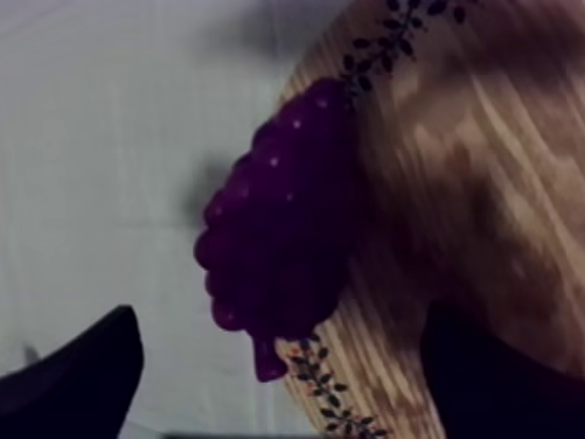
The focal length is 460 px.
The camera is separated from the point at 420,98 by 18 centimetres.
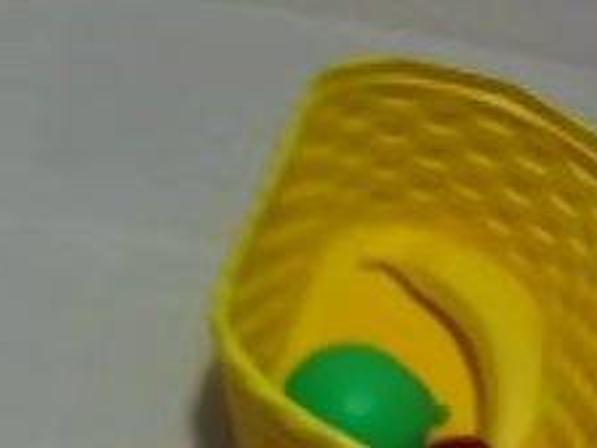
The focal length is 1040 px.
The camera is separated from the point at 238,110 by 60 centimetres.
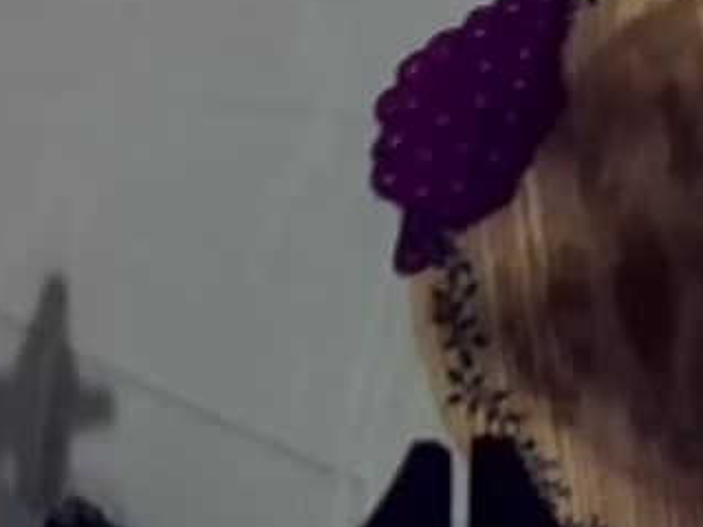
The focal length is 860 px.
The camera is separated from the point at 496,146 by 33 centimetres.
